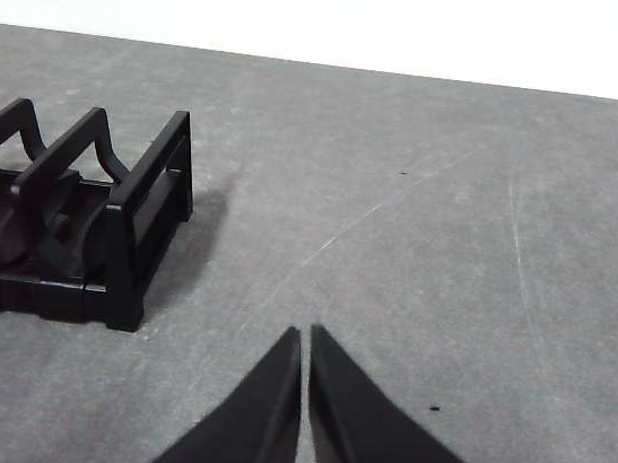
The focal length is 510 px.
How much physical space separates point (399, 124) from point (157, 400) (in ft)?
1.315

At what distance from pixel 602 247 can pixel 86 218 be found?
36.6cm

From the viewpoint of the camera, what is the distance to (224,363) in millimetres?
263

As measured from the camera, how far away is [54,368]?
0.249 metres

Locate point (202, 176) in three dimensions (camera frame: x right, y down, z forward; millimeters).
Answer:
(-87, -45, 414)

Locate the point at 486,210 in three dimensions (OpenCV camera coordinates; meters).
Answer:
(0.144, -0.017, 0.416)

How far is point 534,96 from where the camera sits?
67.0 cm

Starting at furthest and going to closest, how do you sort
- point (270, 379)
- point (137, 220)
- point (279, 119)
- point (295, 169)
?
1. point (279, 119)
2. point (295, 169)
3. point (137, 220)
4. point (270, 379)

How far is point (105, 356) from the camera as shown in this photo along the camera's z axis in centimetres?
25.8

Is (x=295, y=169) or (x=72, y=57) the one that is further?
(x=72, y=57)

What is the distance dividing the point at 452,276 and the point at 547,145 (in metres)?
0.281

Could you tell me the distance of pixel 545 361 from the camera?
28.7 cm

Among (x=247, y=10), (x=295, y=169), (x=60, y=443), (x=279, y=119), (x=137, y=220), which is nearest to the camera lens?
(x=60, y=443)

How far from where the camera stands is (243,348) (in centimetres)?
27.2

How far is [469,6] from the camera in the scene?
0.642m

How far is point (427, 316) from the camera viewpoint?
307mm

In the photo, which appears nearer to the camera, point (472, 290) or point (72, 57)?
point (472, 290)

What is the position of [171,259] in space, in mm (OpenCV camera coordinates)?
(-88, 18, 325)

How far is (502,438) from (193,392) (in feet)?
0.485

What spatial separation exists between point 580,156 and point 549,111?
0.127 meters

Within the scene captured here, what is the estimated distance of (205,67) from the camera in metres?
0.633

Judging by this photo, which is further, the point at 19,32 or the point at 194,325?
the point at 19,32

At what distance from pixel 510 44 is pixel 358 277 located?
0.491 m
